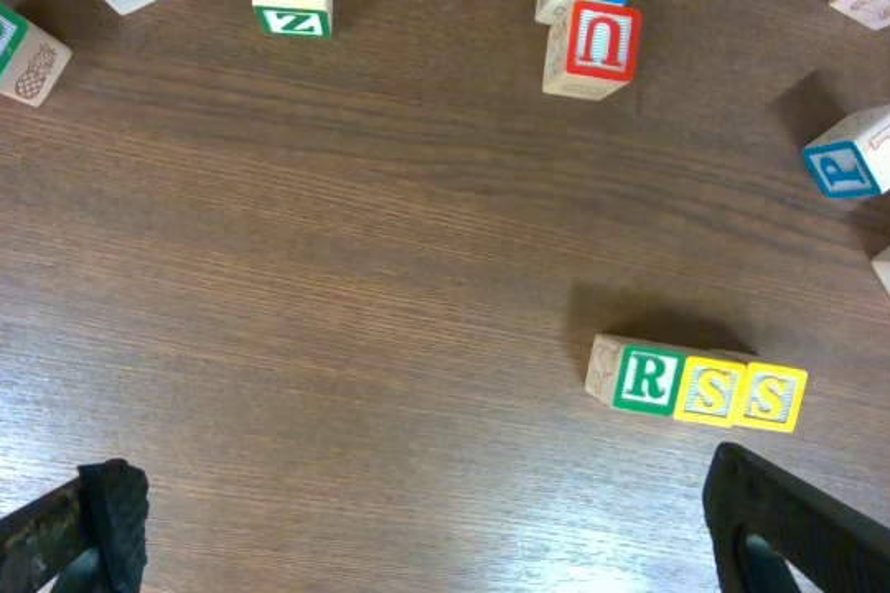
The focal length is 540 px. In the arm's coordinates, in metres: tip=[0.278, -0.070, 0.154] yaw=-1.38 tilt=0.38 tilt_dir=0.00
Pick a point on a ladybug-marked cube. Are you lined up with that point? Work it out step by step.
Ladybug-marked cube: at (875, 147)
Where the gripper would land: (380, 339)
Offset right in the image ≈ 0.222 m
Offset up in the image ≈ 0.094 m
Image right, in the arm's axes = (cos(yaw), sin(yaw)) = (cos(-1.38), sin(-1.38)) = (0.190, -0.982)
Image up, in the arm's axes = (-sin(yaw), cos(yaw)) = (0.982, 0.190)
Move = offset right × image right + offset up × image up = 0.222 × (0.190, -0.982) + 0.094 × (0.982, 0.190) = (0.134, -0.200) m
Goal = tip + move = (0.278, -0.070) + (0.134, -0.200) = (0.412, -0.270) m
Distance to move = √(0.134² + (-0.200)²) = 0.241 m
Lined up (within 0.02 m)? 0.241 ≥ 0.02, so no
